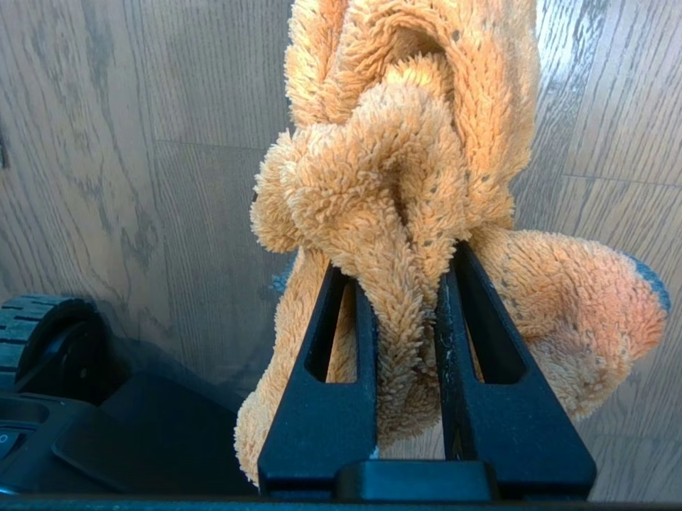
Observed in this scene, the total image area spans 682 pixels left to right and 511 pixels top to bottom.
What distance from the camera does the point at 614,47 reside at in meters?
0.37

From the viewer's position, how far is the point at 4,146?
451 millimetres

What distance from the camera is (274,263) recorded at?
484mm

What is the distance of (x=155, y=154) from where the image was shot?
17.42 inches

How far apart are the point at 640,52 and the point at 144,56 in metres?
0.43

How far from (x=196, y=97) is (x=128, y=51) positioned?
6.6cm

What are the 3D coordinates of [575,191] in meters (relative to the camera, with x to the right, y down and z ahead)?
(0.226, -0.061, 0.427)

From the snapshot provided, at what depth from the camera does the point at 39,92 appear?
0.43 metres

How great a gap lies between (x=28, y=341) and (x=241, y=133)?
269 mm

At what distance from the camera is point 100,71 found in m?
0.41

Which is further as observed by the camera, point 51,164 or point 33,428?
point 51,164

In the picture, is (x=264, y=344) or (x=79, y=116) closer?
(x=79, y=116)

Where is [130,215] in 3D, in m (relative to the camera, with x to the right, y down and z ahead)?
(-0.213, -0.041, 0.473)

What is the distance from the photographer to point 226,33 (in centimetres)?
39.2

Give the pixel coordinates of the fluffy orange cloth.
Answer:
(403,163)

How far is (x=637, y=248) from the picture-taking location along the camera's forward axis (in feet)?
1.46

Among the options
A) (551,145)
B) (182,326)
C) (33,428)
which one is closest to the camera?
(33,428)

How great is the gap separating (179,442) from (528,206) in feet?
1.34
